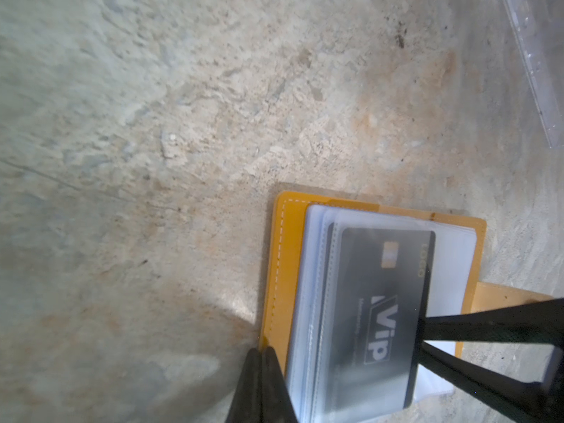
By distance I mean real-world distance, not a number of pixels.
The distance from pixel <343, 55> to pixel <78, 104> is 95 mm.
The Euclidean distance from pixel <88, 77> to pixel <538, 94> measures 295 mm.
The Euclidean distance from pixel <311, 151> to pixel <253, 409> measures 82 mm.
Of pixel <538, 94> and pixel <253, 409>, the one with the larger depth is pixel <538, 94>.
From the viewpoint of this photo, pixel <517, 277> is 227 mm away.
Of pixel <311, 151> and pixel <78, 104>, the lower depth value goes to pixel <78, 104>.
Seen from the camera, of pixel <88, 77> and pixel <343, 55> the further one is pixel <343, 55>.
